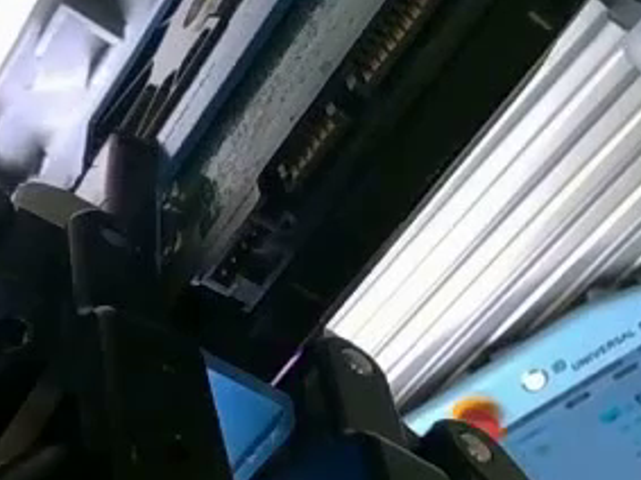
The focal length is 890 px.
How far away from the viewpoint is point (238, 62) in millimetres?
142

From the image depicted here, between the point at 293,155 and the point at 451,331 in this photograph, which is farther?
the point at 451,331

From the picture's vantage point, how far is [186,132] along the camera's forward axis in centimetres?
14.6

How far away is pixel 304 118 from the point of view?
0.121 metres

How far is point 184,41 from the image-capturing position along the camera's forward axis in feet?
0.576

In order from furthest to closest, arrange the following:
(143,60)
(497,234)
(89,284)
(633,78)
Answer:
(497,234)
(633,78)
(143,60)
(89,284)

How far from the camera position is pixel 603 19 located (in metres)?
0.551

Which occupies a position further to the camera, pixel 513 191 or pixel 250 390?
pixel 513 191

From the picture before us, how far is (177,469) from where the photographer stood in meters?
0.077

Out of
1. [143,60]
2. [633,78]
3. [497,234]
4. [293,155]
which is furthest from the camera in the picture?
[497,234]

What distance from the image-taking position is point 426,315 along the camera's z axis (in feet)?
2.069

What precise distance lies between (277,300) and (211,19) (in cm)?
6.6

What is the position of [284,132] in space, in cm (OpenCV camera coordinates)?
(-0.5, -1.5, 12.3)

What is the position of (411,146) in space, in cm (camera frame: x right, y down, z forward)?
(1.1, -1.2, 12.0)

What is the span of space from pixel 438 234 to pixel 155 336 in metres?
0.516

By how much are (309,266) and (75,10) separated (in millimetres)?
372

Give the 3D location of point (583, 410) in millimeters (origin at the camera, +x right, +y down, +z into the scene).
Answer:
(177, 119, 650)

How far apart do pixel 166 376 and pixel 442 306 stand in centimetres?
55.1

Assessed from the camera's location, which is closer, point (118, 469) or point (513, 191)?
point (118, 469)

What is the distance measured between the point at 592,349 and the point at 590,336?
1.1 centimetres

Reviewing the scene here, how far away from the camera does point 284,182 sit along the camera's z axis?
0.397 ft

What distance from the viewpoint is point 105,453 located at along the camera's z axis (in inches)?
2.96
